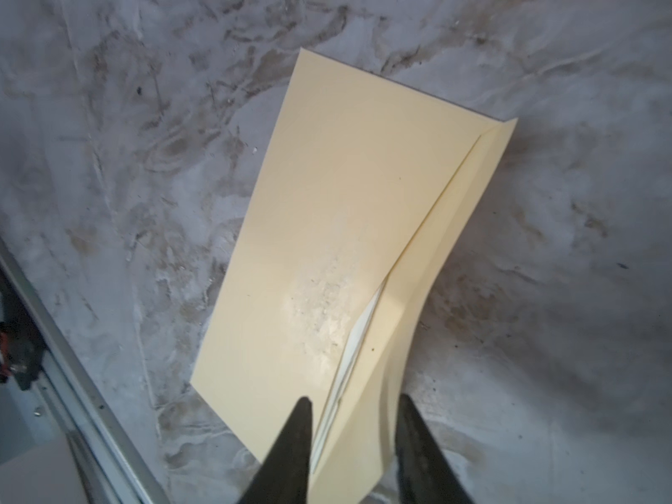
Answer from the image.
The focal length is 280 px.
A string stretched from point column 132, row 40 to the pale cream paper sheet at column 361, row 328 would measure 25.9 cm.
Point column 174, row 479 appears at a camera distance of 23.5 cm.
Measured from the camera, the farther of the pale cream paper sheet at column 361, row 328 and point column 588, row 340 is the pale cream paper sheet at column 361, row 328.
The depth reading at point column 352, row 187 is 14.4 cm.
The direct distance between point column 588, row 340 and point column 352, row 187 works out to 11.6 cm.
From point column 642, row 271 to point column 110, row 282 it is 34.7 cm.
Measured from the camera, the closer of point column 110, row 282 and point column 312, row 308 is point column 312, row 308.
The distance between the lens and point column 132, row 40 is 22.1 cm.
